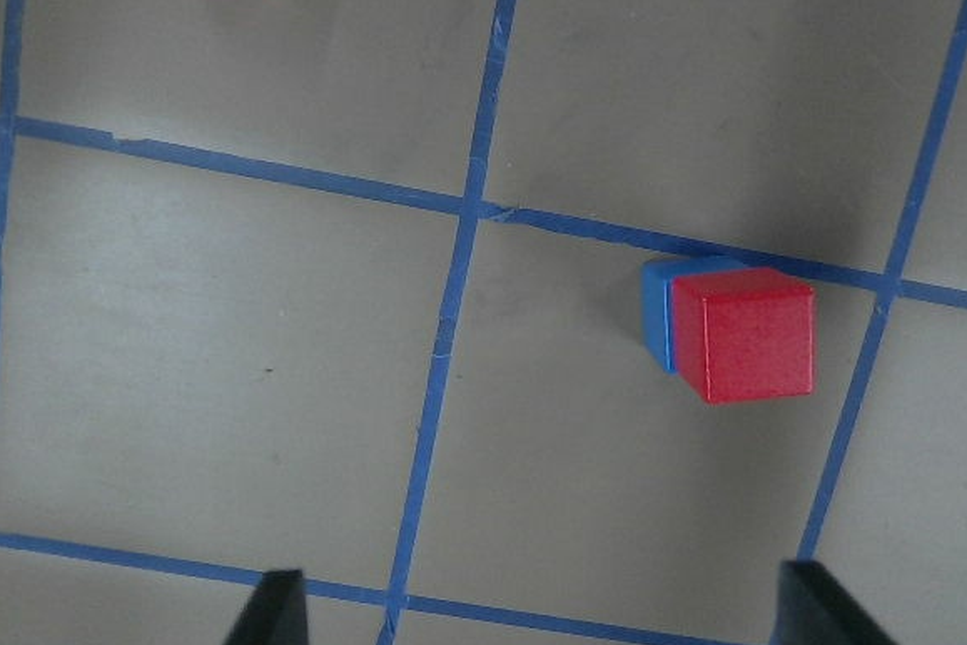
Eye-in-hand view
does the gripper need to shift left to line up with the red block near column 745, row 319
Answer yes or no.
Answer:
No
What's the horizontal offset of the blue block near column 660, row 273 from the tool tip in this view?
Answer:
Right by 8.1 centimeters
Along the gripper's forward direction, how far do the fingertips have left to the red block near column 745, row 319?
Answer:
18.2 centimeters
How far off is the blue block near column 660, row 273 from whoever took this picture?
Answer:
40.2 centimeters
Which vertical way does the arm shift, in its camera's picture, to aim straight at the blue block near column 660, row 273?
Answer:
Up
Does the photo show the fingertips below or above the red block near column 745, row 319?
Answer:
Below
